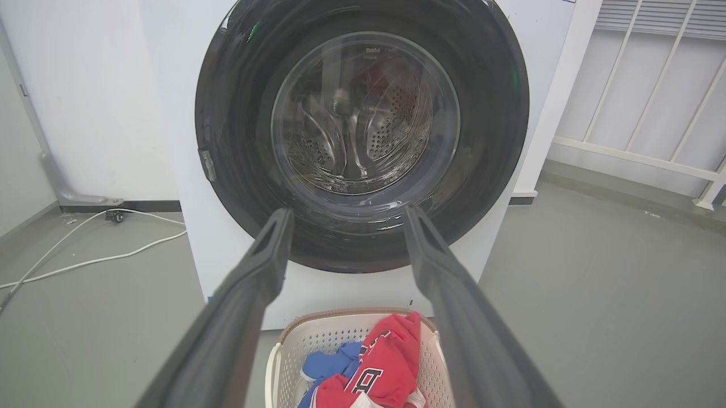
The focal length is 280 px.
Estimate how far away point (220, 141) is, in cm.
38.8
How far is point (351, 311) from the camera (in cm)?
54.8
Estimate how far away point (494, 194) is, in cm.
47.7
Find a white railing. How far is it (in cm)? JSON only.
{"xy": [659, 83], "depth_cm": 144.2}
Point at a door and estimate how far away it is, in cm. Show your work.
Position in the image: (227, 142)
Edges: (197, 136), (523, 136)
Span in pixels = 523 - 197 = 326 px
Actual span: about 48.4 cm
Depth = focal length * actual span / span in pixels = 280 * 48.4 / 326 = 41.6 cm
